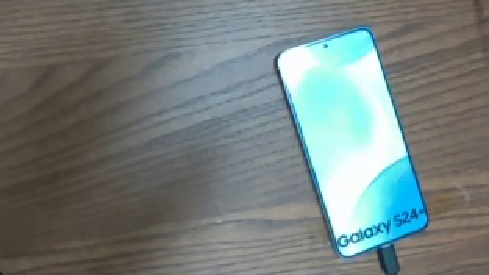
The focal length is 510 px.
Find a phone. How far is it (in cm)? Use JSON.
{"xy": [331, 71], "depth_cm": 36.8}
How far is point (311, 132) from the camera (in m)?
0.367
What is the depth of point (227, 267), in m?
0.363
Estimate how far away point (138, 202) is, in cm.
35.3
